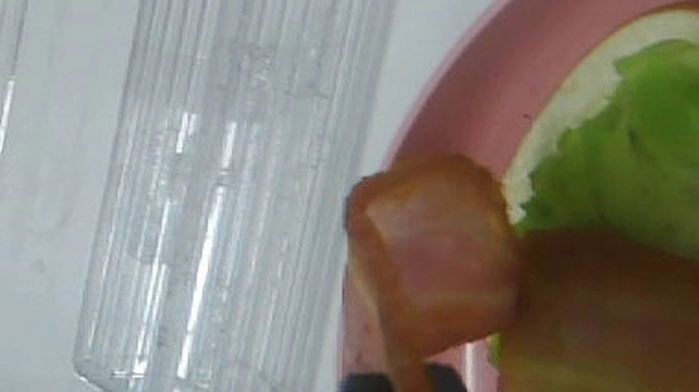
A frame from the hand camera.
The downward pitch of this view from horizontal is 46°.
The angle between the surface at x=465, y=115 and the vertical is 29°.
